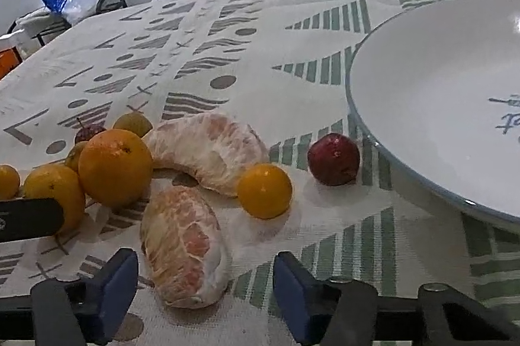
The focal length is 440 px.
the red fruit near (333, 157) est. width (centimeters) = 2.5
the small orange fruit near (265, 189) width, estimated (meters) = 0.026
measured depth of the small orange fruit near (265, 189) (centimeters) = 19.6
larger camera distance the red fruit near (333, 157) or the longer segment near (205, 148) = longer segment
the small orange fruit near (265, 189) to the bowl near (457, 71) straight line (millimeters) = 146
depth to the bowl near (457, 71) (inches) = 9.2
